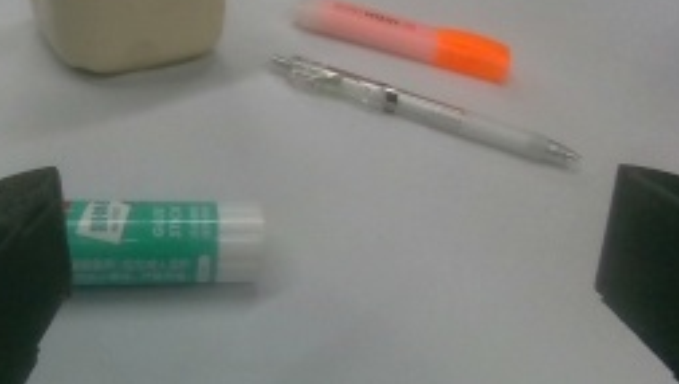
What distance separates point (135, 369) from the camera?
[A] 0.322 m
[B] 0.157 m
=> B
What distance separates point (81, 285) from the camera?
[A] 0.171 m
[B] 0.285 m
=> A
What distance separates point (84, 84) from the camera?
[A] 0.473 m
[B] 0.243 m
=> B
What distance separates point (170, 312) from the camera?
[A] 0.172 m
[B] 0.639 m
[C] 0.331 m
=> A
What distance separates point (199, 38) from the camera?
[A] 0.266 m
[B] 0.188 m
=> A
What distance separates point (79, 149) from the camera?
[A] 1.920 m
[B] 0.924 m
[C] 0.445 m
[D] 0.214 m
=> D
